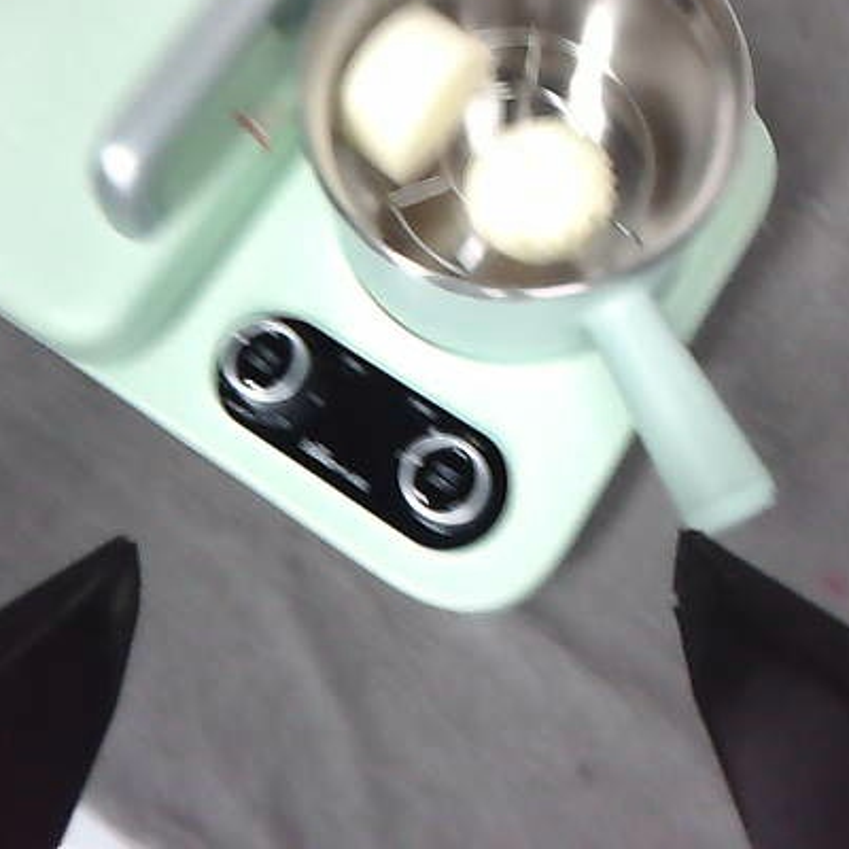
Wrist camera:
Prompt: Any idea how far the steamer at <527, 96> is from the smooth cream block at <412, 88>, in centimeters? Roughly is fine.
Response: 6 centimeters.

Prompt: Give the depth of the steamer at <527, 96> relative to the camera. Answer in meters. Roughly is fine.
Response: 0.38 meters.

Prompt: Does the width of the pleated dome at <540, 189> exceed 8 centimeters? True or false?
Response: False.

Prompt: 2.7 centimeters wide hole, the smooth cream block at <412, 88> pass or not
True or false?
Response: False.

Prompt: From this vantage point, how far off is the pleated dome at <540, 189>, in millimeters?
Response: 341 millimeters.

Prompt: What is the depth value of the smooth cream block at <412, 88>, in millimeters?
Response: 349 millimeters.

